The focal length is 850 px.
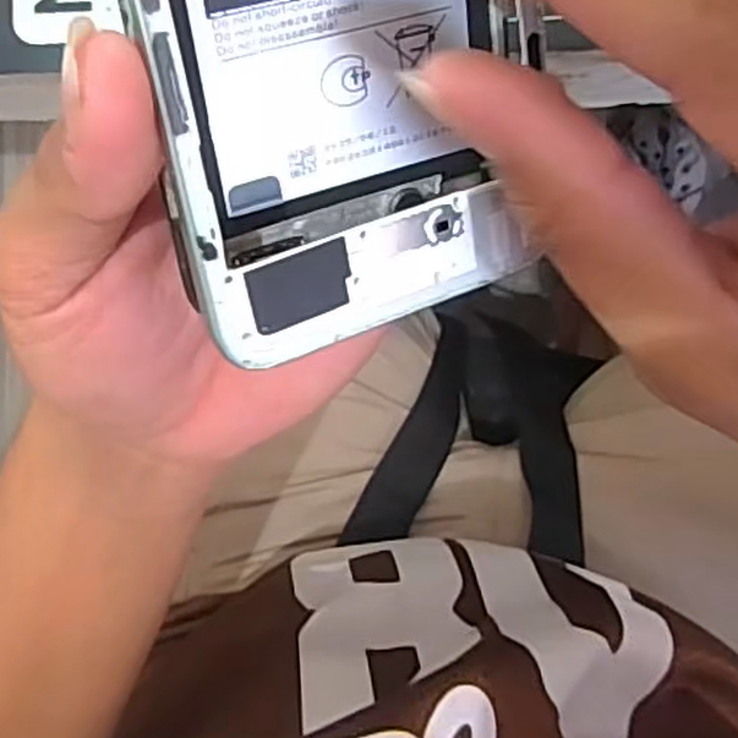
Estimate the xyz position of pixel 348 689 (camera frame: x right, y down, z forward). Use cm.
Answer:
(-0.9, 11.1, 33.3)

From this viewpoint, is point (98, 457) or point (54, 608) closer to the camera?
point (98, 457)

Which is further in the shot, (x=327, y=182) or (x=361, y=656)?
(x=361, y=656)

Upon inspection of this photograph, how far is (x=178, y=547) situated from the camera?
27.0cm

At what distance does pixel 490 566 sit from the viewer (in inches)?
15.62

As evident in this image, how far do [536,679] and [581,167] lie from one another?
0.207 m

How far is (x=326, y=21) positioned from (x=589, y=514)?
0.384 m

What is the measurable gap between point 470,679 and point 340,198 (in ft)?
0.554

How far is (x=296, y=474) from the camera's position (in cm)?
48.2

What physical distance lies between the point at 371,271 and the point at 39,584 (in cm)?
15.7

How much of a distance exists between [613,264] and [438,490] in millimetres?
365

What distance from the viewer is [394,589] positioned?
38.3cm

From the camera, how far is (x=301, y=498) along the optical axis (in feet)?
1.581

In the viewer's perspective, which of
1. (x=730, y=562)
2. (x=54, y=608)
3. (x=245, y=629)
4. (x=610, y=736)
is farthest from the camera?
(x=730, y=562)

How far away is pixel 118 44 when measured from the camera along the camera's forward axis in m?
0.122

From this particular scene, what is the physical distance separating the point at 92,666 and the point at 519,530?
0.266 metres

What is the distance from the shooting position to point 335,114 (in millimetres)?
157

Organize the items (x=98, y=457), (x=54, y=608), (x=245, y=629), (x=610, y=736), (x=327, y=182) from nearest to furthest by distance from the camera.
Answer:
1. (x=327, y=182)
2. (x=98, y=457)
3. (x=54, y=608)
4. (x=610, y=736)
5. (x=245, y=629)

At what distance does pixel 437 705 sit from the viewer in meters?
0.264

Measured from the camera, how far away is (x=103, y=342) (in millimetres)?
178

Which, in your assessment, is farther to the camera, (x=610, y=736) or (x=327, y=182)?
(x=610, y=736)

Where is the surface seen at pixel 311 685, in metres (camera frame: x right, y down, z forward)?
(-0.022, 0.110, 0.331)

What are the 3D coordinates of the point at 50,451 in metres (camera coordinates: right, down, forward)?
(-0.089, 0.021, 0.240)
